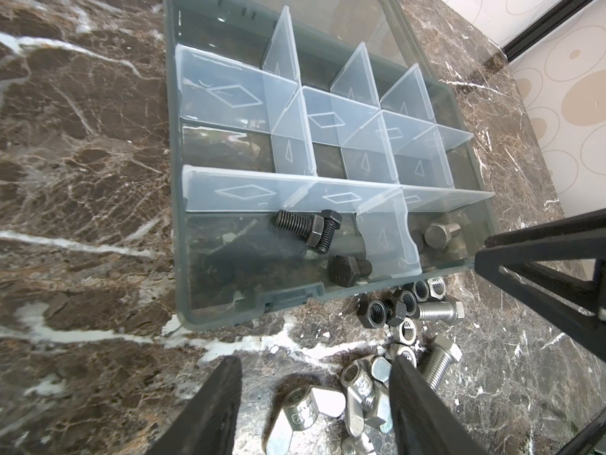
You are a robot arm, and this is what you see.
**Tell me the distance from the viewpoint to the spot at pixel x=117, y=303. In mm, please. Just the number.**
143

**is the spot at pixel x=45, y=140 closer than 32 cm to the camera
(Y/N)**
Y

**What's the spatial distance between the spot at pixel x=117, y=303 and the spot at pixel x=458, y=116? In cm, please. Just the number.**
35.4

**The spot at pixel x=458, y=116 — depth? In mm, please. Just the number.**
288

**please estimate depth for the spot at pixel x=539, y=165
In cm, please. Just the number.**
50.6

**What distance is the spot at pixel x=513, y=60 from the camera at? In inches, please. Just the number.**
25.0

